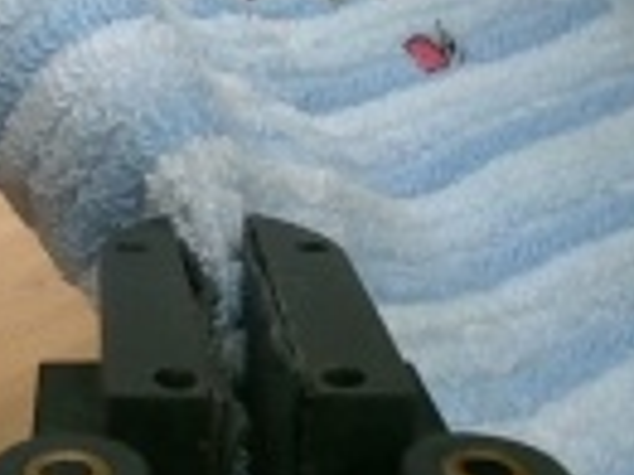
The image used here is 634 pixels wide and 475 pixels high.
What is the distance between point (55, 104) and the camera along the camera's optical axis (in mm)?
114

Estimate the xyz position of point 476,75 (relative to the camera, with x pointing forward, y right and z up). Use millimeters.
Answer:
(187, 26, 28)

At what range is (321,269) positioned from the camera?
3.87 inches

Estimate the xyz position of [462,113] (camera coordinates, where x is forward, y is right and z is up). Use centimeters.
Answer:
(18.4, 2.3, 2.1)

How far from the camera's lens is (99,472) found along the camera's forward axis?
6.8cm

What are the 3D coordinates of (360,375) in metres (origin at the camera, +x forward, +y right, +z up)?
(0.082, 0.003, -0.011)

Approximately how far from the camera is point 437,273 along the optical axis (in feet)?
0.564

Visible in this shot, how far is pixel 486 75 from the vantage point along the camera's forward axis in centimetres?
18.8

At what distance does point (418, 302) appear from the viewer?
16.9 centimetres

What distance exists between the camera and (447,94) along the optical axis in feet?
0.604

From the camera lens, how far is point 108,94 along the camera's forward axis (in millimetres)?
112

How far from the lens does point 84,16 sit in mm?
115
